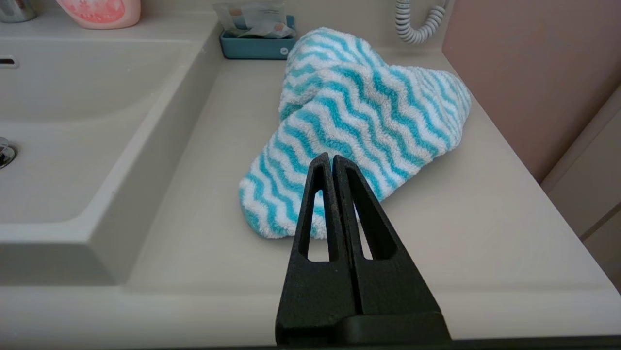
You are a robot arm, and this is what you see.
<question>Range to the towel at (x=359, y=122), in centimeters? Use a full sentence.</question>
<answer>The distance between the lens and the towel at (x=359, y=122) is 24.7 cm.</answer>
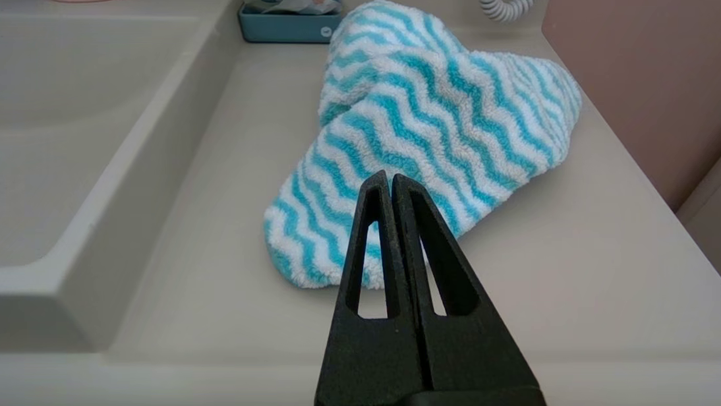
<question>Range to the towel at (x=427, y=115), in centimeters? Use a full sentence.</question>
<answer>The distance between the lens and the towel at (x=427, y=115) is 24.6 cm.</answer>
